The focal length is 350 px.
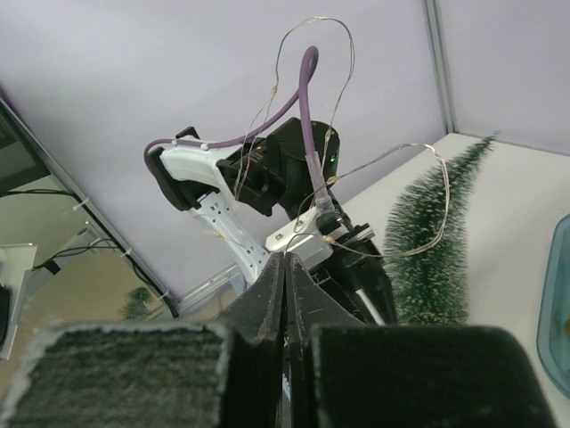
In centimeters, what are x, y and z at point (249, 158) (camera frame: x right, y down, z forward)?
(-4.3, -6.4, 38.3)

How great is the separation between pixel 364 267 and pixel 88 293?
79.9 centimetres

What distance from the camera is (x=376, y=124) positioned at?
104.3cm

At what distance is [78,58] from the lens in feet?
2.295

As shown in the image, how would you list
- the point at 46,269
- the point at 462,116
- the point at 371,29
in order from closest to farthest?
1. the point at 46,269
2. the point at 371,29
3. the point at 462,116

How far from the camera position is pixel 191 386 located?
31mm

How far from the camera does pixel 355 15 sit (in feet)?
2.937

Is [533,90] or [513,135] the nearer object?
[533,90]

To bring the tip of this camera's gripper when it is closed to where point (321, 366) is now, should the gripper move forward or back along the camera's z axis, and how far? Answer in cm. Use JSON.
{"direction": "back", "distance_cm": 11.5}

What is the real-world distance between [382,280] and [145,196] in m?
0.694

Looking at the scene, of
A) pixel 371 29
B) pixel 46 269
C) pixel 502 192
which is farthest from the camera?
pixel 371 29

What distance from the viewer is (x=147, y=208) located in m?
0.864

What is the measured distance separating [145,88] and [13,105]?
25.2 cm

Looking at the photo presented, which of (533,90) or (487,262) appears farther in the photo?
(533,90)

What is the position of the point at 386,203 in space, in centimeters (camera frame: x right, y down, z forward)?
(27.2, -3.5, 96.8)

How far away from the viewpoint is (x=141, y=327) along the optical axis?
0.110 ft

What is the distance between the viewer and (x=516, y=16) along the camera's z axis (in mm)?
783

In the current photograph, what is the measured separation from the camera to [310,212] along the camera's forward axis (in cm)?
27.8

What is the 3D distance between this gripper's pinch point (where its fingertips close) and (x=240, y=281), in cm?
83.7

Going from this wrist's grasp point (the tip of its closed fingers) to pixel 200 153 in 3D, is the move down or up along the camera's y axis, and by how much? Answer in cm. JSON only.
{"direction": "up", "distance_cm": 10.4}

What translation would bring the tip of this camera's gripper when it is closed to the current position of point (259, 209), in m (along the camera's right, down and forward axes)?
(-0.032, -0.025, 0.250)

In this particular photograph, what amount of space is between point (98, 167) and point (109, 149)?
1.88 inches

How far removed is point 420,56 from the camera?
1.016m

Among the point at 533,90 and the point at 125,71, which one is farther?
the point at 533,90

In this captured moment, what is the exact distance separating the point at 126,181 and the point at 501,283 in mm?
827

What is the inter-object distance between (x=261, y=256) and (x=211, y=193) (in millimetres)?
149

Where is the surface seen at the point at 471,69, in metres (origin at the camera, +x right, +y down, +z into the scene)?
(0.510, -0.410, 0.963)
